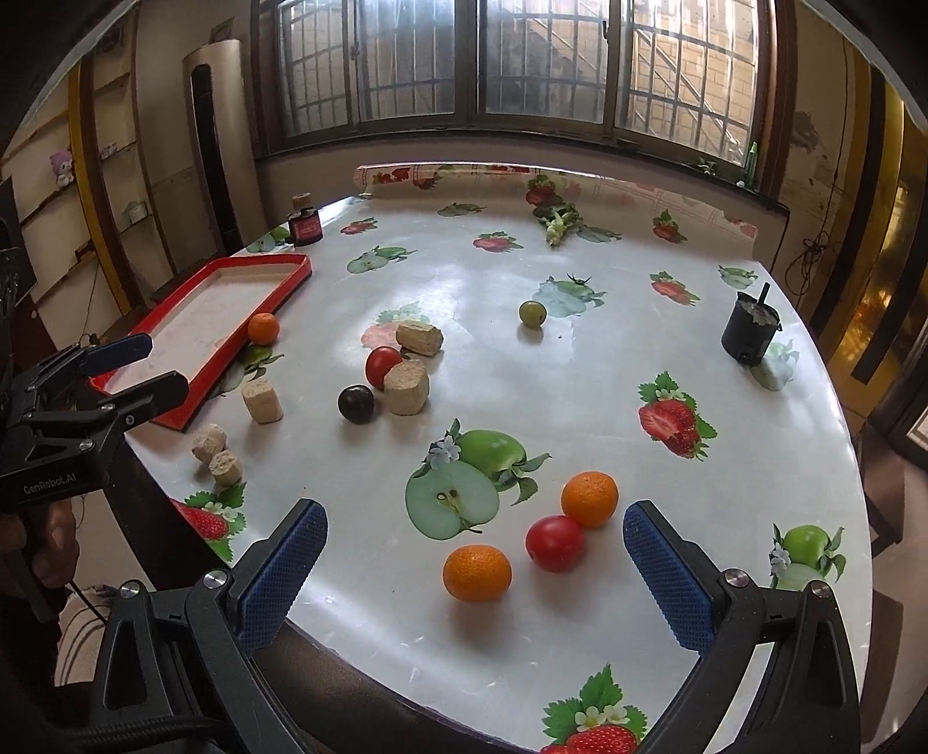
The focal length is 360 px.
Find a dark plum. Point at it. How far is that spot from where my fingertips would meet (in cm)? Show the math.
Where the fingertips would meet: at (476, 497), depth ≈ 12.9 cm
Dark plum: at (355, 403), depth ≈ 25.2 cm
Ahead = object depth − fingertip depth = 25.2 − 12.9 = 12.3 cm
Right of the fingertips ≈ -8.7 cm
Down from the fingertips ≈ -3.3 cm
Distance = √(ahead² + right² + down²) = √(12.3² + (-8.7)² + (-3.3)²) = 15.4 cm
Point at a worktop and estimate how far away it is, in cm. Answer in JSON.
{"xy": [522, 406], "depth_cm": 27.6}
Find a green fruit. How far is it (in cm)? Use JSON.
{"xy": [532, 314], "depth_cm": 33.5}
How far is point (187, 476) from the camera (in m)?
0.214
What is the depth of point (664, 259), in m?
0.497
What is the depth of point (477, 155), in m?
1.267
